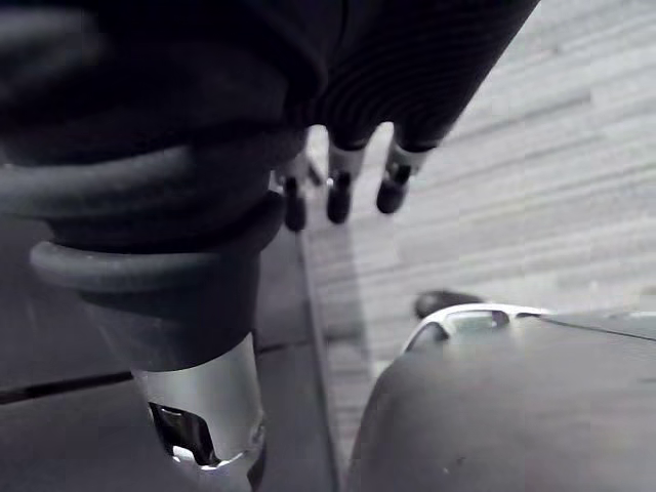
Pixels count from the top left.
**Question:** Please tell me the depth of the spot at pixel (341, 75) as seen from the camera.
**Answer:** 7.1 centimeters

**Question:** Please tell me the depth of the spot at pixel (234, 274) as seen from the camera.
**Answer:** 6.8 centimeters

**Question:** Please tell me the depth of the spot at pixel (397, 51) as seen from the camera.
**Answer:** 6.6 centimeters

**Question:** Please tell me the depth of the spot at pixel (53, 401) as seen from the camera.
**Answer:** 14.4 centimeters

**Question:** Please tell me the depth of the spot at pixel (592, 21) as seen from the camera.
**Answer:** 50.8 centimeters

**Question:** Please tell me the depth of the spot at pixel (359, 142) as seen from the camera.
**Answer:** 11.2 centimeters

